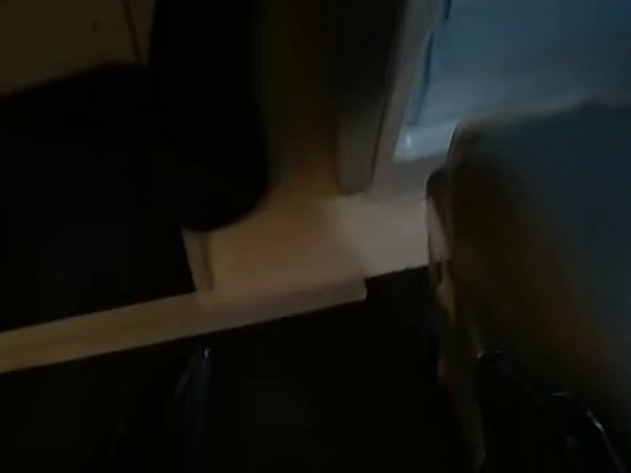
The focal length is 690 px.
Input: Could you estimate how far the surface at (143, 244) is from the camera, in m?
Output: About 0.535 metres.
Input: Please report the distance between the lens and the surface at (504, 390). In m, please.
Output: That's 0.095 metres.
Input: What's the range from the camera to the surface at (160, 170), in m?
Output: The camera is 0.535 metres from the surface at (160, 170).
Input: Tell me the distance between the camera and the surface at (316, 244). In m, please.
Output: Somewhere near 0.527 metres.
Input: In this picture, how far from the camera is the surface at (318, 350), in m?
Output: Looks like 0.519 metres.
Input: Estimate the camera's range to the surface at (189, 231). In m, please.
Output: That's 0.533 metres.
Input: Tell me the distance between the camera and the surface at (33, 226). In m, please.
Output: Estimated at 0.541 metres.
